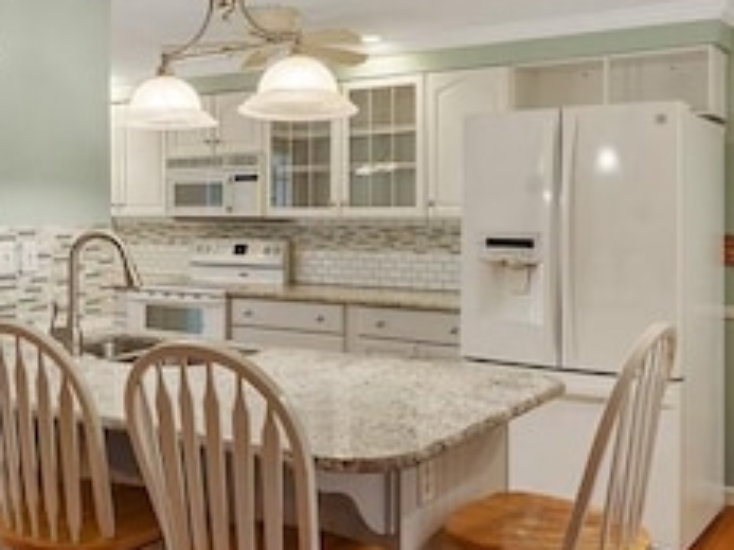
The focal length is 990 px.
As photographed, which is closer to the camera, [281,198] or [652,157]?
[652,157]

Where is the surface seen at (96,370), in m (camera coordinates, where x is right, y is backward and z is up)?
(-0.75, -2.70, -0.26)

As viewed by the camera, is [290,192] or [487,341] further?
[290,192]

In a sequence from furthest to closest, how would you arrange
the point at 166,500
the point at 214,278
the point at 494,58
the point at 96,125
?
the point at 214,278
the point at 494,58
the point at 96,125
the point at 166,500

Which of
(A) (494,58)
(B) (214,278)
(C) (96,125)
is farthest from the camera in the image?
(B) (214,278)

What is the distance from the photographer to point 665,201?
12.4 feet

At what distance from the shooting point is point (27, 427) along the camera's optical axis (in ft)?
6.83

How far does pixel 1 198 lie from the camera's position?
128 inches

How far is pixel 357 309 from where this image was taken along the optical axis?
4905 millimetres

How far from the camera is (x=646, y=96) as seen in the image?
15.4ft

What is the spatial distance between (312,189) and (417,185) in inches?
25.5

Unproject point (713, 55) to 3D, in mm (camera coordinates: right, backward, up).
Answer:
(1453, -4314, 944)

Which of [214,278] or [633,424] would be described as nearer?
[633,424]

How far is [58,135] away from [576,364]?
2.16 meters

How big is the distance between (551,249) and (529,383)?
1.43 metres

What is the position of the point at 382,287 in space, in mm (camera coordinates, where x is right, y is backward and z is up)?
(69, -5478, -57)

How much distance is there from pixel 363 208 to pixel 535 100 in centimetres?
102

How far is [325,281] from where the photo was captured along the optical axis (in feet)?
18.6

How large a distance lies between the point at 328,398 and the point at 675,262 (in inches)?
73.9

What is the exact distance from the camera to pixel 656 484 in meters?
3.93

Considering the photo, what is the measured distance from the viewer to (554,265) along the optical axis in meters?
3.98

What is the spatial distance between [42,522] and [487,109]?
3239 millimetres

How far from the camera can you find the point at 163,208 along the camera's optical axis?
19.3 ft
